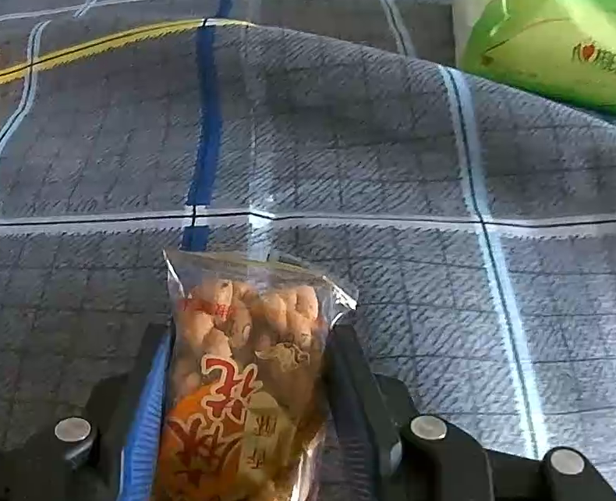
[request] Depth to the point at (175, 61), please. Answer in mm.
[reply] 202 millimetres
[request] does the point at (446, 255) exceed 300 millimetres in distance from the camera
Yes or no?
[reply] no
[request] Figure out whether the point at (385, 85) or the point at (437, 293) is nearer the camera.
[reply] the point at (437, 293)
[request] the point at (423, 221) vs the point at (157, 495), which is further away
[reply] the point at (423, 221)
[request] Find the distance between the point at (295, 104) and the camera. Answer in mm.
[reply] 191 millimetres
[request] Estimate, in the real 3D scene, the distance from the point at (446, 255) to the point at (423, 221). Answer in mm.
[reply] 16 millimetres
